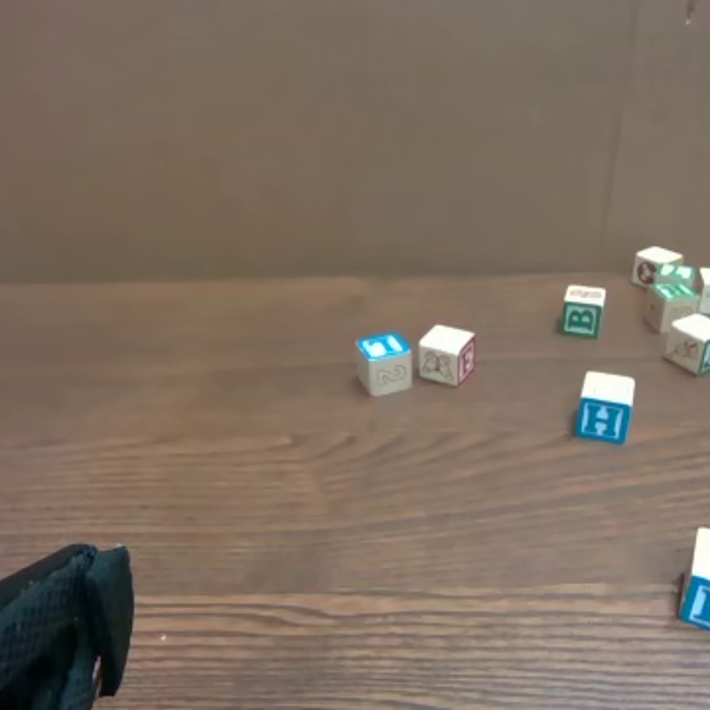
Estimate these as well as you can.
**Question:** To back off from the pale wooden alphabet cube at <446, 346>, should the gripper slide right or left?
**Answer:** left

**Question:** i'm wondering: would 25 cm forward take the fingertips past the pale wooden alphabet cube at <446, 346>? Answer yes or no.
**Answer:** no

